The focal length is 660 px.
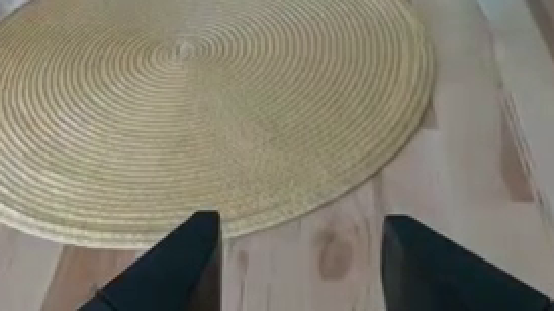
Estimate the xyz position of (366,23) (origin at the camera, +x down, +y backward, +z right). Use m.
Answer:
(-0.105, -0.517, 0.070)

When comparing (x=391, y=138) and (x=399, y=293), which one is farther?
(x=391, y=138)

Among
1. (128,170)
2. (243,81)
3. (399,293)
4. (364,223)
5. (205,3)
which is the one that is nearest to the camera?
(399,293)

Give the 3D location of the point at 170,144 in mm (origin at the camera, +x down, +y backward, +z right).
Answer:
(-8, -430, -70)

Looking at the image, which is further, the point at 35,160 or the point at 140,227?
the point at 35,160

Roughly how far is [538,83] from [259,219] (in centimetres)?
21.9

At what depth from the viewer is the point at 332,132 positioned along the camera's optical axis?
1.396 feet

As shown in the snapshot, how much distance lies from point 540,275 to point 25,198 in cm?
29.7

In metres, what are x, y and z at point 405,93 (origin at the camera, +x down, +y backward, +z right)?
(-0.042, -0.448, 0.087)

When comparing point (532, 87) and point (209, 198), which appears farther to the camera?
point (532, 87)

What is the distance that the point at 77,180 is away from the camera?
0.41 m

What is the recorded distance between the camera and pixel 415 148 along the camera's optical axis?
413mm

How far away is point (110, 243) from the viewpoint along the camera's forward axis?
369mm

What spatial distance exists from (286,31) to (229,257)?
0.23m

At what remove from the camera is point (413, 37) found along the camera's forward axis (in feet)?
1.63

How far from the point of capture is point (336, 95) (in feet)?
1.49

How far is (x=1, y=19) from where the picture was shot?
571 mm

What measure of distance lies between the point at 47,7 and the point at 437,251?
560 millimetres

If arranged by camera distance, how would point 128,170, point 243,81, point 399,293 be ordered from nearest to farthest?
point 399,293 → point 128,170 → point 243,81

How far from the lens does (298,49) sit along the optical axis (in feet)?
1.64

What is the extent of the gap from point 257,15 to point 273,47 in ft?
0.16

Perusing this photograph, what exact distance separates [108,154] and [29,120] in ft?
0.26

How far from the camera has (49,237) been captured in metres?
0.38
